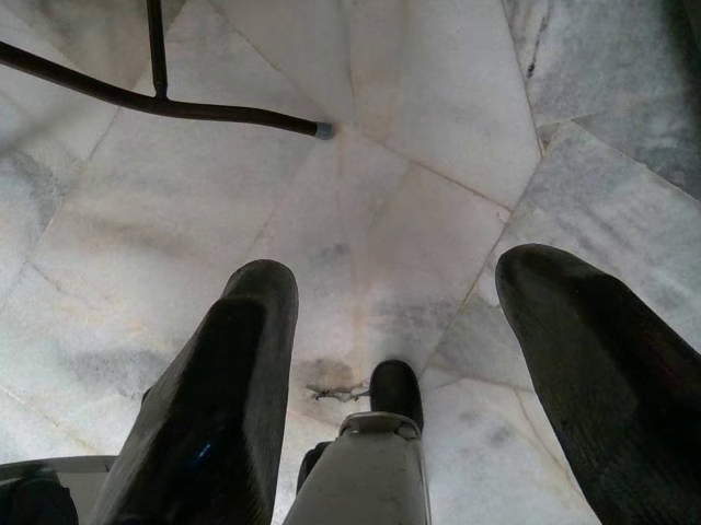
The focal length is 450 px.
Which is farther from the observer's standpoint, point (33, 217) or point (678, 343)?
point (33, 217)

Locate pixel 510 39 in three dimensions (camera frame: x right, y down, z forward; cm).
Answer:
(24.1, -33.5, 66.7)

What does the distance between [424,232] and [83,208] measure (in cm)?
54.4

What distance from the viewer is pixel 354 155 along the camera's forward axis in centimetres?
67.2

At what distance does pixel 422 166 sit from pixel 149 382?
523mm

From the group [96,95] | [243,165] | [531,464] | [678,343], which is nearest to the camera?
[678,343]

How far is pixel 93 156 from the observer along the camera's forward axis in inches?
28.47

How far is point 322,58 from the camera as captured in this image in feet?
2.281

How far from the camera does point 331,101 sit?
2.250 feet

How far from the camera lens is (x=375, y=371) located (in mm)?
635

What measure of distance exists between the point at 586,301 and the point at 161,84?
2.032ft

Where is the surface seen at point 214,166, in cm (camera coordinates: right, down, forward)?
(-21.4, -14.8, 69.5)

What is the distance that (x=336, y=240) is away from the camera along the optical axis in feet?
2.172

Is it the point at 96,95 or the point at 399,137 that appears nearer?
the point at 96,95

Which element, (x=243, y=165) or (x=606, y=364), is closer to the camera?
(x=606, y=364)

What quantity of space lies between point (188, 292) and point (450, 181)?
42.8 centimetres

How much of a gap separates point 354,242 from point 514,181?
24.8cm

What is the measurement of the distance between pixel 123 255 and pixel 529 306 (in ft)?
2.381

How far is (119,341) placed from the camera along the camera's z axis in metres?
0.686

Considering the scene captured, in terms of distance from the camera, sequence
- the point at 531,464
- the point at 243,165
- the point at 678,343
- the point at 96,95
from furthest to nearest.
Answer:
1. the point at 243,165
2. the point at 531,464
3. the point at 96,95
4. the point at 678,343

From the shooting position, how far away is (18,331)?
71.0cm

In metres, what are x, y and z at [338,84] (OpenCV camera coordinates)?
(-0.019, -0.274, 0.687)

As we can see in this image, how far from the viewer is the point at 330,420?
64.0 cm
